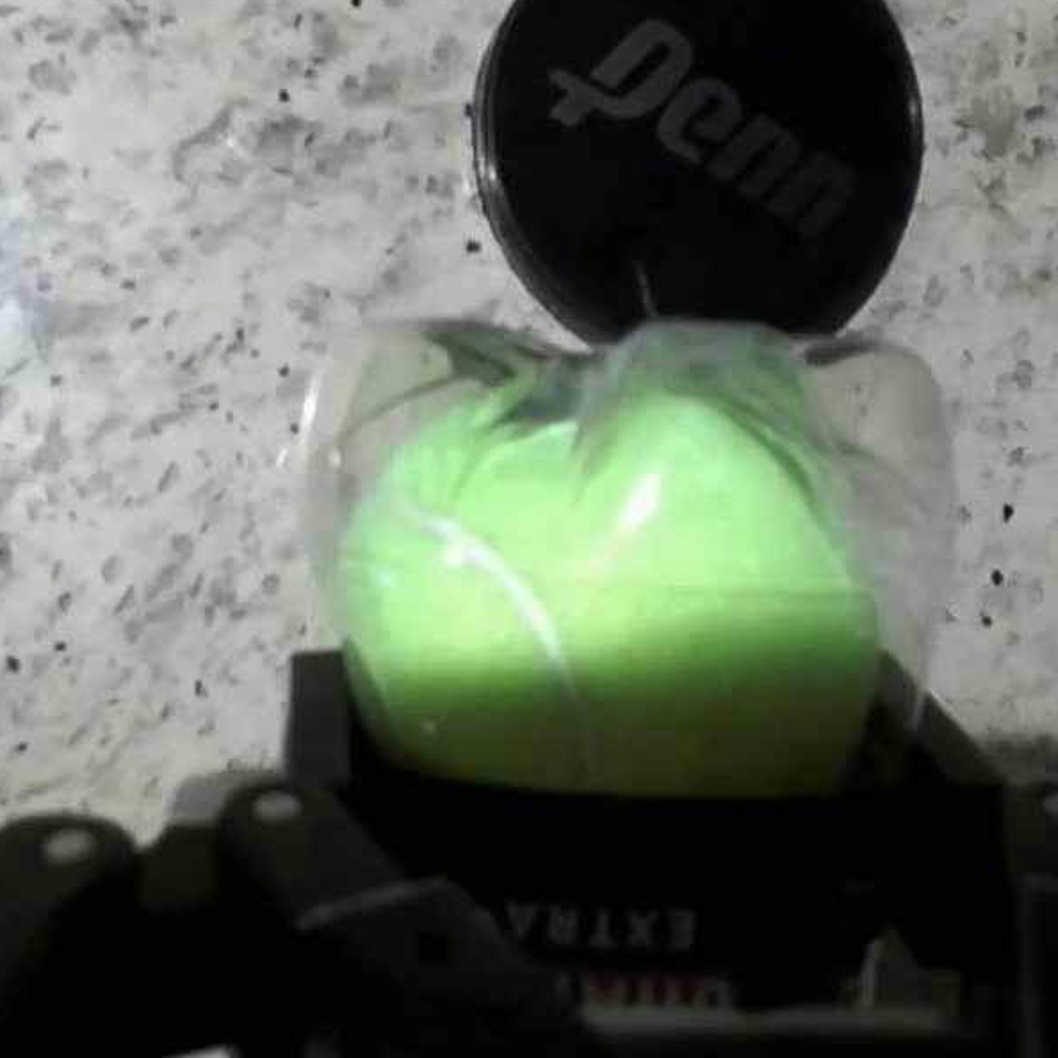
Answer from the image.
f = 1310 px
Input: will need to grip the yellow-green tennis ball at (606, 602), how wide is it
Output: 6.1cm
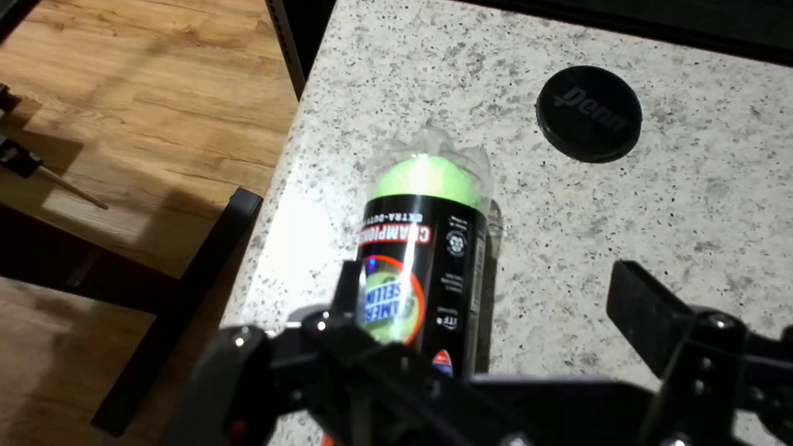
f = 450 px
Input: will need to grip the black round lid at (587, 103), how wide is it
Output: 7.8cm
